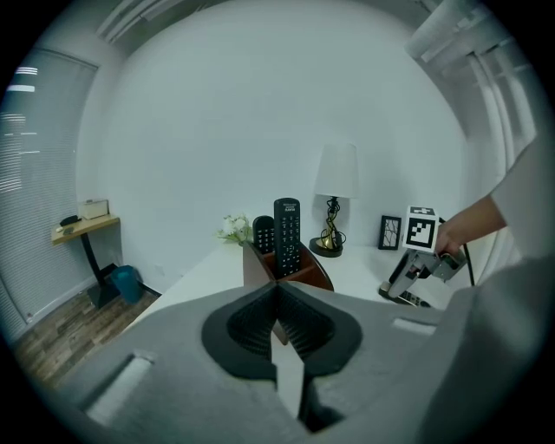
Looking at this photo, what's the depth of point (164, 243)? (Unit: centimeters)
about 66.8 cm

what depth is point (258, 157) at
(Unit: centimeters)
about 50.1 cm

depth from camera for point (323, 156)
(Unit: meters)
about 0.400 m

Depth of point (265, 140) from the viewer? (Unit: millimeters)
about 482 mm

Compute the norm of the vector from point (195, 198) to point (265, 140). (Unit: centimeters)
about 42.3 cm

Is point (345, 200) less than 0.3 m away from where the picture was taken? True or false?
false

